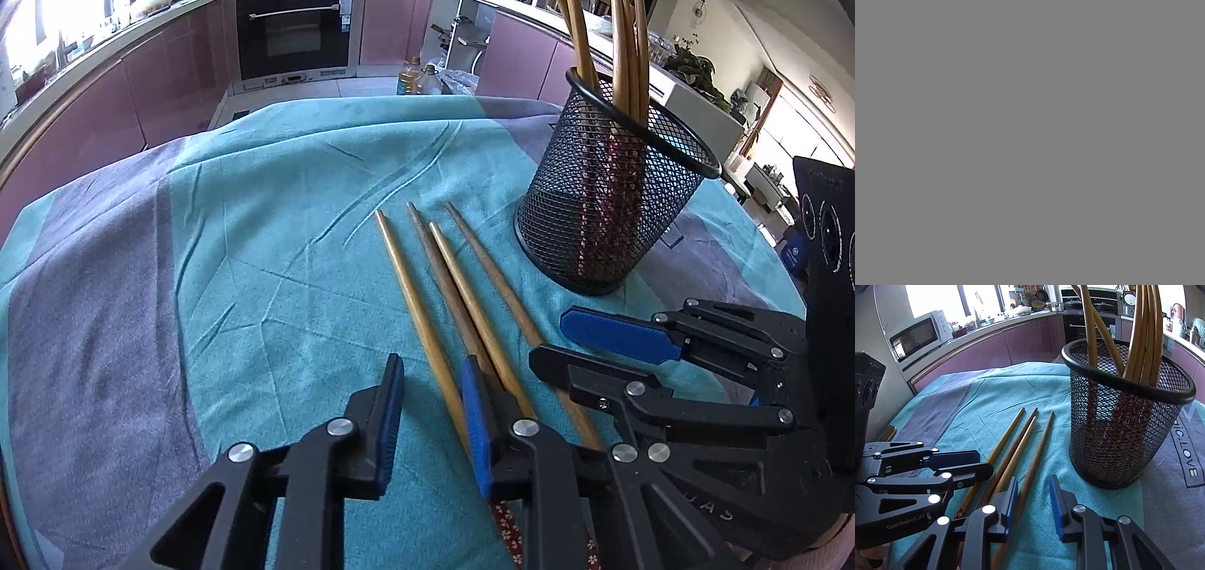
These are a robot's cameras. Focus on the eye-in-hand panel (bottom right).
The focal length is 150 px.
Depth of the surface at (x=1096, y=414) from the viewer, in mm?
77 millimetres
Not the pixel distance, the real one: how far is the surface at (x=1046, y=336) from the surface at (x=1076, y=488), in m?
1.969 metres
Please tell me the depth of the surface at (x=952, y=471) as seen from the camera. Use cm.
10.6 centimetres
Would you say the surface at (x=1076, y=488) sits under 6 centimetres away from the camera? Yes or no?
no
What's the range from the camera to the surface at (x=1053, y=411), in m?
0.188 metres
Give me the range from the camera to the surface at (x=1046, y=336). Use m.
1.660 metres
